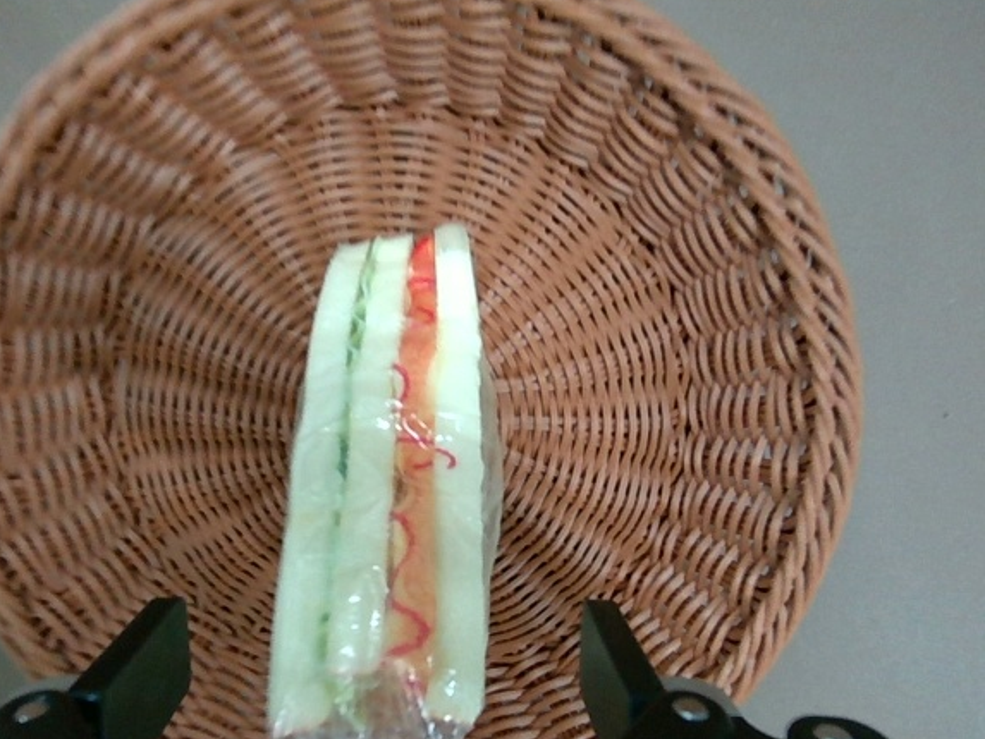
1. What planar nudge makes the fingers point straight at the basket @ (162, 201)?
left by 86 mm; up by 108 mm
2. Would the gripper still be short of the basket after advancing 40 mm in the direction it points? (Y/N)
Y
